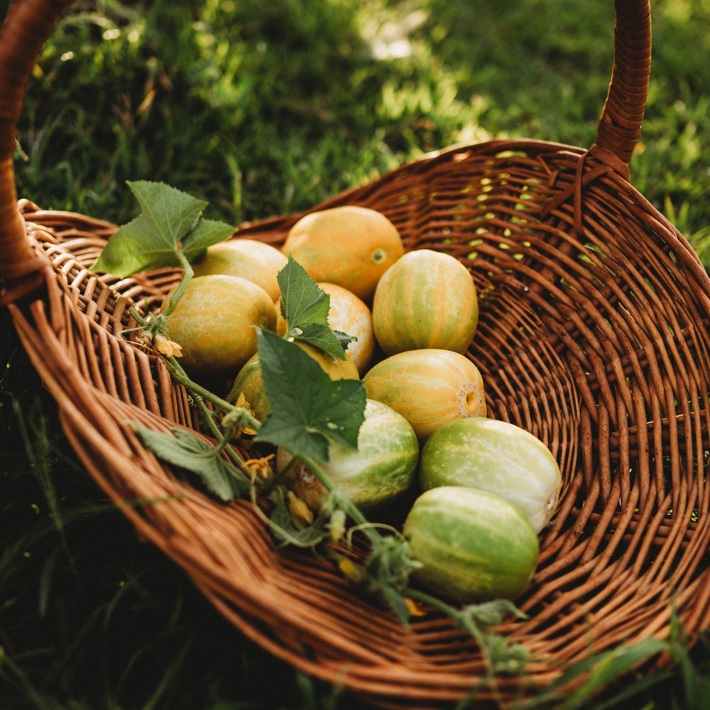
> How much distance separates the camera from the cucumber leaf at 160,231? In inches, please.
The camera sees the cucumber leaf at 160,231 at a depth of 23.7 inches.
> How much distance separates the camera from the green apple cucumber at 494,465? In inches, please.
The camera sees the green apple cucumber at 494,465 at a depth of 20.8 inches.
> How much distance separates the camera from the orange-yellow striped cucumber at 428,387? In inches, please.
The camera sees the orange-yellow striped cucumber at 428,387 at a depth of 22.9 inches.
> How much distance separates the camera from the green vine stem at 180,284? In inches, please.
The camera sees the green vine stem at 180,284 at a depth of 22.6 inches.
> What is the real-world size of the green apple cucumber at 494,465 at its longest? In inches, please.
The span of the green apple cucumber at 494,465 along its longest direction is 3.4 inches.
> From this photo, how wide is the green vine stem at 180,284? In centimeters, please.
To fit around the green vine stem at 180,284, the fingers should spread 0.6 centimeters.
